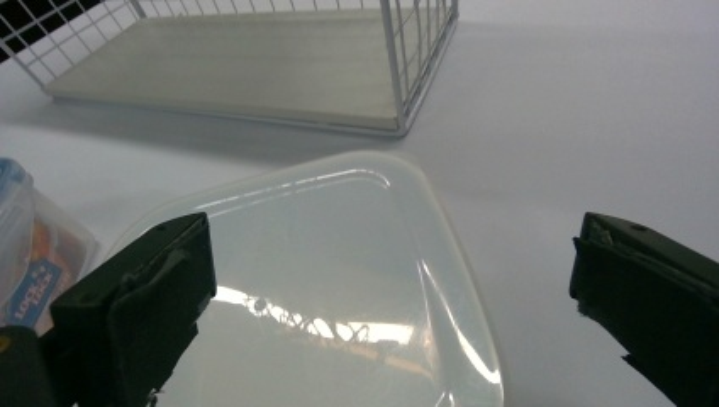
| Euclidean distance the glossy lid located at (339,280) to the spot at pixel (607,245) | 12.9 cm |
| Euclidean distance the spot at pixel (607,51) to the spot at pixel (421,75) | 13.2 cm |
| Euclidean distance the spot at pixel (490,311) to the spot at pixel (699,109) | 17.7 cm |
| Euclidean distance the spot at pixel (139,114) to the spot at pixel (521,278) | 33.8 cm |
